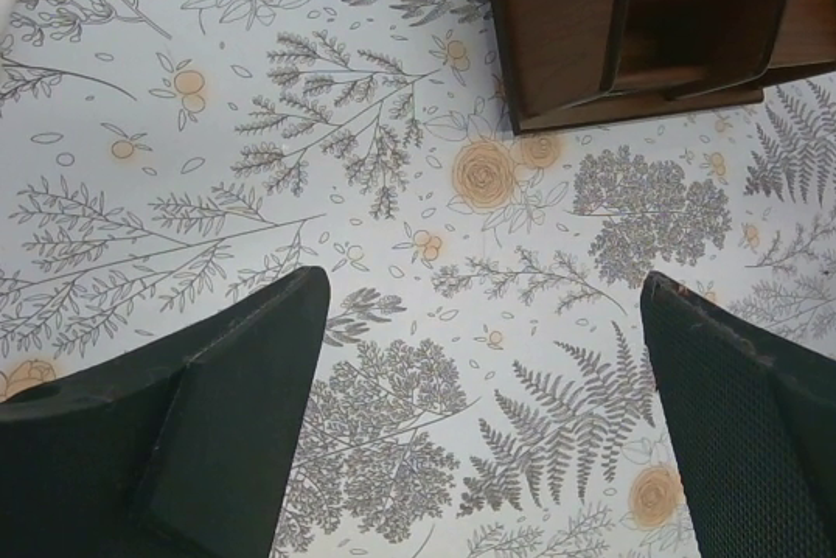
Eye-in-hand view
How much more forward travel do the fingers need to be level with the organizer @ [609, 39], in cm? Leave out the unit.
14.4

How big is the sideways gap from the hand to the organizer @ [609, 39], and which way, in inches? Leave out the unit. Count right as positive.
+2.1

